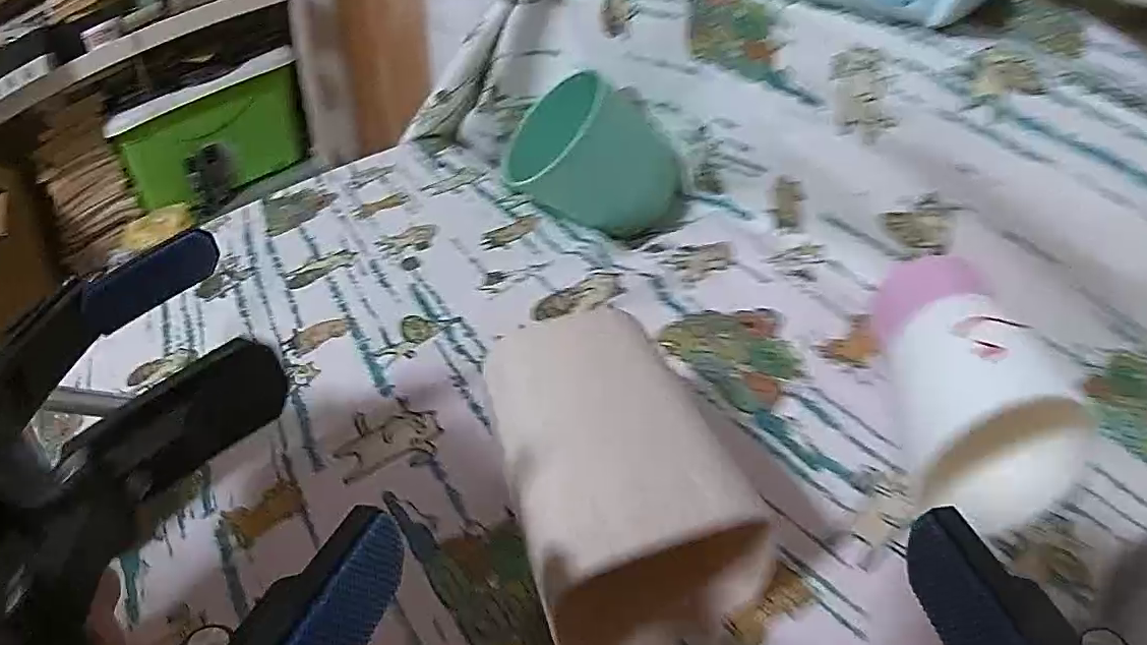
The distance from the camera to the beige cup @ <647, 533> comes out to 150 mm.
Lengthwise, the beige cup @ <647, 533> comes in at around 119 mm.
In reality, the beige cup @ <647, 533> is 61 mm wide.
